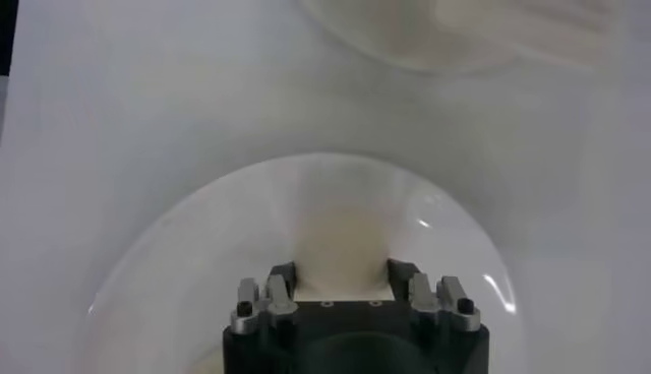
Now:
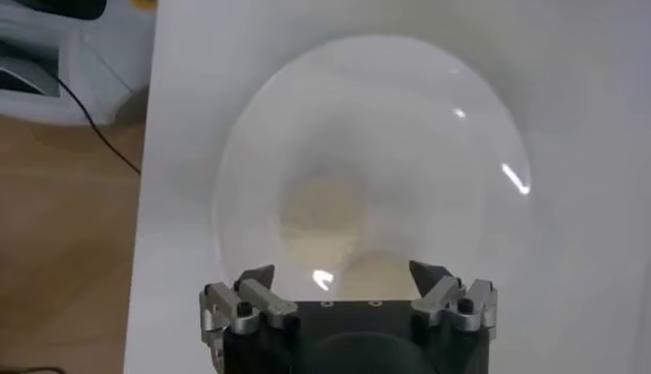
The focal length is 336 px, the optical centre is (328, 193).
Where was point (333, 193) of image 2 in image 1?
hidden
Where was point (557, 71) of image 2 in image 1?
[559, 170]
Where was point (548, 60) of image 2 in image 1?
[546, 156]
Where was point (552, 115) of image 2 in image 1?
[555, 225]
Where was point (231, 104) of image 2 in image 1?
[109, 245]
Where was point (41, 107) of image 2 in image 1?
out of view
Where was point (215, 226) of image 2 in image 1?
out of view
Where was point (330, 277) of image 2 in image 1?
out of view
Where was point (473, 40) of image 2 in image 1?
[446, 137]
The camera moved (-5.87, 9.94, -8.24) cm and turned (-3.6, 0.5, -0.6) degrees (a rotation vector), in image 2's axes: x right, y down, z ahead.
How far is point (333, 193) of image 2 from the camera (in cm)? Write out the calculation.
In image 1: hidden, so can't triangulate
Depth by eye ≈ 32.1 cm
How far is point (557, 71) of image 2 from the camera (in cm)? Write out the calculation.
In image 1: (559, 170)
Lens distortion: small
Without the rotation = (559, 170) rotated by (3.6, -0.5, 0.6) degrees = (556, 151)
Disparity in y = 151 - 71 = 80 px
Pixels from centre = 151 - 193 = -42 px
Depth = (focal length * move down - pixels from centre * move ahead) / disparity = (336 * 9.94 - (-42) * (-8.24)) / 80 = (3339.84 - 346.08) / 80 = 2993.76 / 80 = 37.4 cm
